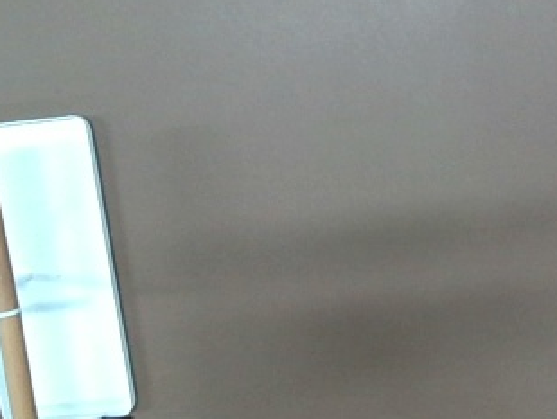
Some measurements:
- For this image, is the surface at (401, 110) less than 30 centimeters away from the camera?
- Nope.
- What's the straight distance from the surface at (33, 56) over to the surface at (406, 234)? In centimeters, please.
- distance from the surface at (33, 56) to the surface at (406, 234) is roughly 31.2 centimeters
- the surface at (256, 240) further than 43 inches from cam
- Nope.
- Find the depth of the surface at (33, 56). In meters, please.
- The surface at (33, 56) has a depth from the camera of 0.551 meters.
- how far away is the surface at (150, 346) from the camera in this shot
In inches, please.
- Looking through the camera, the surface at (150, 346) is about 22.9 inches away.
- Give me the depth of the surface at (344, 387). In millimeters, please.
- In this image, the depth of the surface at (344, 387) is roughly 560 millimeters.
